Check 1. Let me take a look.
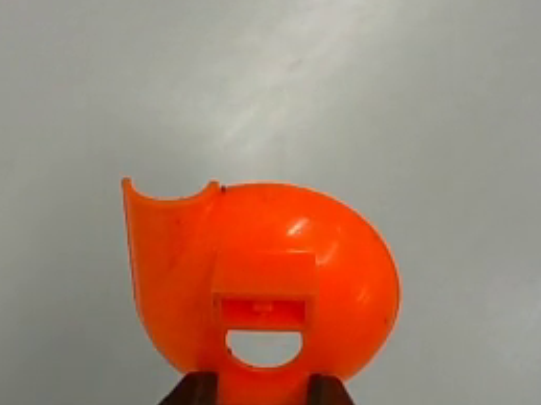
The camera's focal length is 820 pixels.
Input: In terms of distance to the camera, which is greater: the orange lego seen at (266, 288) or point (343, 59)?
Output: point (343, 59)
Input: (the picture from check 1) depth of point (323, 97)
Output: 0.325 meters
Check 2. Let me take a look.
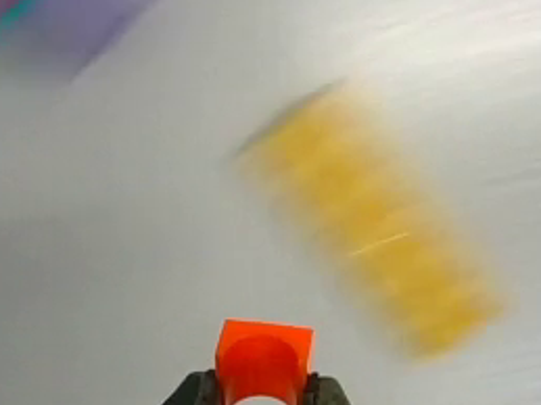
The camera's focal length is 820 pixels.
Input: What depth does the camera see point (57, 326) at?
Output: 0.277 meters
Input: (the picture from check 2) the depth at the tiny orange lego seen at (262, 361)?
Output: 0.140 meters
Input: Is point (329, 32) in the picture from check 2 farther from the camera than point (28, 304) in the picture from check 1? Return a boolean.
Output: false
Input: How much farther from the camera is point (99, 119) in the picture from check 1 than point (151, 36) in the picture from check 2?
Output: 0.049 meters
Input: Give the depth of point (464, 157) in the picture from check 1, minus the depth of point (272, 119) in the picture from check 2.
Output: 0.059 meters
